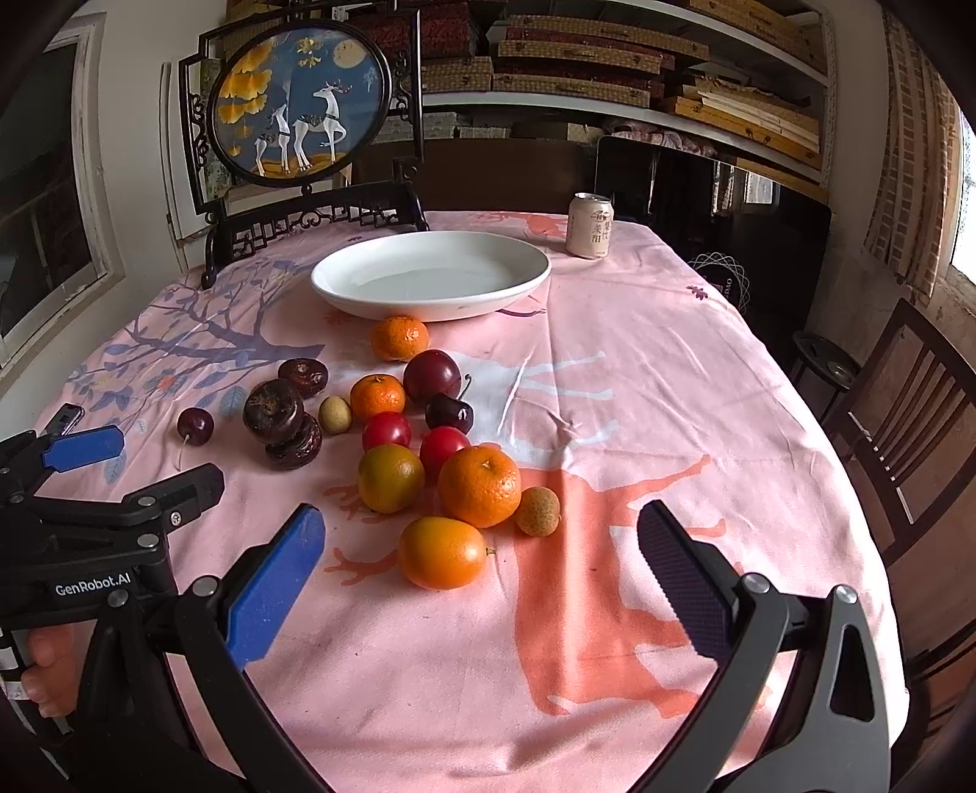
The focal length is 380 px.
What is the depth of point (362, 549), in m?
0.178
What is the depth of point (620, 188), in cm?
100.0
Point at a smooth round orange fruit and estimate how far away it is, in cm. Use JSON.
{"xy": [441, 552], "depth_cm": 15.0}
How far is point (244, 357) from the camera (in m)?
0.306
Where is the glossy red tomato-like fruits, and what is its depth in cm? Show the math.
Pixel: (385, 430)
Edges: (362, 432), (411, 427)
Size in the image = √((411 − 362)² + (432 − 427)²) = 49 px
True size ≈ 2.9 cm
Distance = focal length × true size / size in the image = 380 × 2.9 / 49 = 22.5 cm
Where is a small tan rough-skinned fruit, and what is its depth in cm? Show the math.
Pixel: (537, 511)
Edges: (529, 535), (549, 488)
Size in the image = √((549 − 529)² + (535 − 488)²) = 51 px
True size ≈ 2.6 cm
Distance = focal length × true size / size in the image = 380 × 2.6 / 51 = 19.4 cm
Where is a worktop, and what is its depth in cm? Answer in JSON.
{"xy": [641, 379], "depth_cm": 28.7}
